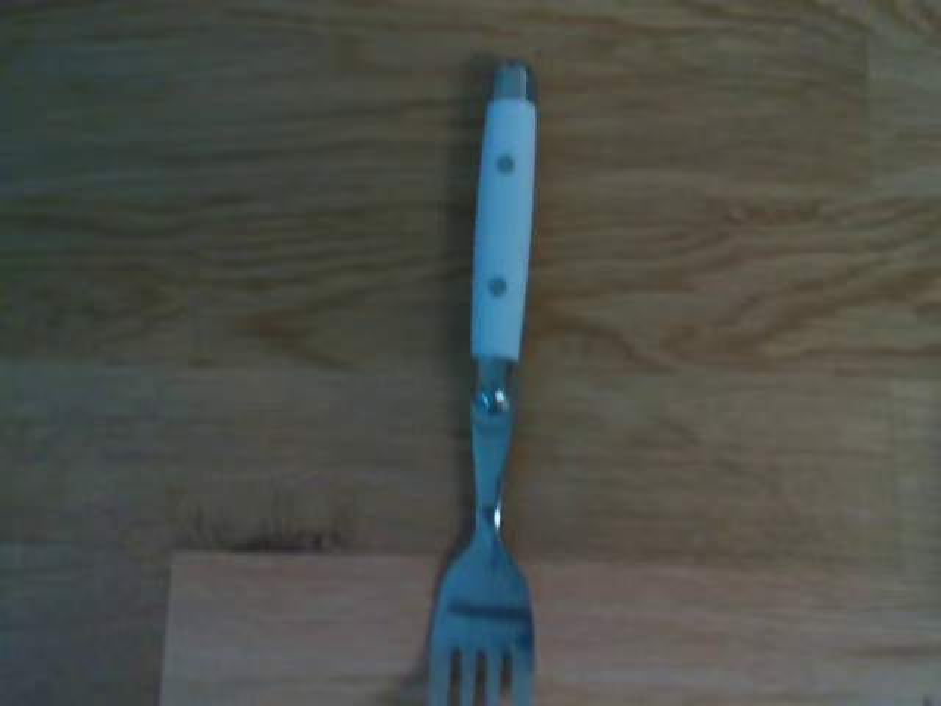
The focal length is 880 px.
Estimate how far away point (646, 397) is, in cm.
25.0
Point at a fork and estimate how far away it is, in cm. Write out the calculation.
Pixel: (481, 628)
Edges: (482, 669), (498, 68)
Size in pixels = √((498 − 482)² + (669 − 68)²) = 601 px
True size ≈ 17.1 cm
Distance from the camera = focal length × true size ÷ size in pixels = 880 × 17.1 ÷ 601 = 25.0 cm
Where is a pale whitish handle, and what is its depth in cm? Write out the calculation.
Pixel: (507, 162)
Edges: (495, 356), (512, 99)
Size in pixels = √((512 − 495)² + (356 − 99)²) = 258 px
True size ≈ 7.6 cm
Distance from the camera = focal length × true size ÷ size in pixels = 880 × 7.6 ÷ 258 = 25.9 cm
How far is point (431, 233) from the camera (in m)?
0.264
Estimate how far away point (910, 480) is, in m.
0.242
